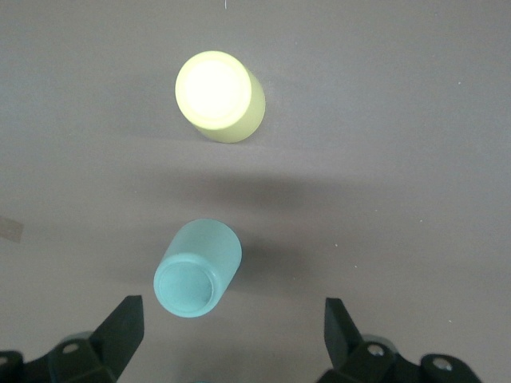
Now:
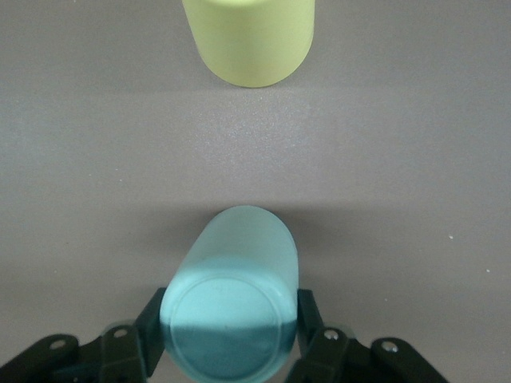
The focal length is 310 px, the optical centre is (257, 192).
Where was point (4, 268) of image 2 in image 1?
[56, 239]
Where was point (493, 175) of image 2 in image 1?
[364, 210]
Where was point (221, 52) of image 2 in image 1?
[202, 131]
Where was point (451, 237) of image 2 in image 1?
[336, 245]
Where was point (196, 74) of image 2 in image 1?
[188, 129]
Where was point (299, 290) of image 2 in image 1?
on the gripper
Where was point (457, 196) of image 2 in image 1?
[342, 221]
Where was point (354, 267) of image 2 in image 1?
[276, 258]
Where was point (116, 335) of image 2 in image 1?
on the gripper
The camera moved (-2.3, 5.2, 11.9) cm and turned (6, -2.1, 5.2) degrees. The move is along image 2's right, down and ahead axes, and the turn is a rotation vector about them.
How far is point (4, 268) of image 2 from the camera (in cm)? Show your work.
Match in image 1: (56, 239)
Lens distortion: small
Corrected for the turn = (56, 239) rotated by (-6, 2.1, -5.2) degrees = (74, 289)
Shift in x = 74 - 4 = 70 px
Pixels from centre = 74 - 257 = -183 px
Depth = (focal length * move right - pixels from centre * move ahead) / shift = (310 * (-2.3) - (-183) * 11.9) / 70 = (-713 - (-2177.7)) / 70 = 1464.7 / 70 = 20.9 cm
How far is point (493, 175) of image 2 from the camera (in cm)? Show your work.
Match in image 1: (364, 210)
Lens distortion: small
Corrected for the turn = (364, 210) rotated by (-6, 2.1, -5.2) degrees = (381, 233)
Shift in x = 381 - 493 = -112 px
Pixels from centre = 381 - 257 = 124 px
Depth = (focal length * move right - pixels from centre * move ahead) / shift = (310 * (-2.3) - 124 * 11.9) / (-112) = (-713 - 1475.6) / (-112) = -2188.6 / (-112) = 19.5 cm
